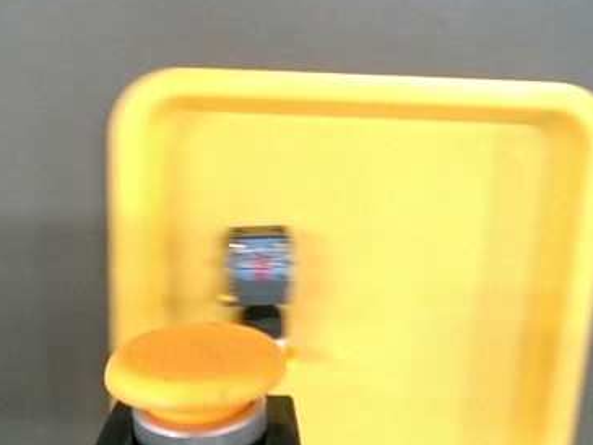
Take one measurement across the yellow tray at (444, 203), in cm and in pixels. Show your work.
True span ≈ 26.8 cm
Opposite edges: (111, 245), (589, 323)
Apparent span = √((589 - 111)² + (323 - 245)²) = 484 px
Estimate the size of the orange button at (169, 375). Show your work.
True span ≈ 3.8 cm
Opposite edges: (104, 375), (283, 375)
Apparent span = 283 - 104 = 179 px
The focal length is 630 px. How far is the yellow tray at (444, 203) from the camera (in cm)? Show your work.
Distance from the camera = focal length · true span / apparent span = 630 · 26.8 / 484 = 34.9 cm
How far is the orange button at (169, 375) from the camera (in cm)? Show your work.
Distance from the camera = focal length · true span / apparent span = 630 · 3.8 / 179 = 13.4 cm
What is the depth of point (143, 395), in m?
0.129
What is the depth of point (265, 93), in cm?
32.1
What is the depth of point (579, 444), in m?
0.395
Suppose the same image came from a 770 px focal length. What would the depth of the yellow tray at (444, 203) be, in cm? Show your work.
Distance from the camera = focal length · true span / apparent span = 770 · 26.8 / 484 = 42.6 cm
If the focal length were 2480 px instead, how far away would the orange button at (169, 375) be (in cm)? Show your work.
Distance from the camera = focal length · true span / apparent span = 2480 · 3.8 / 179 = 52.6 cm
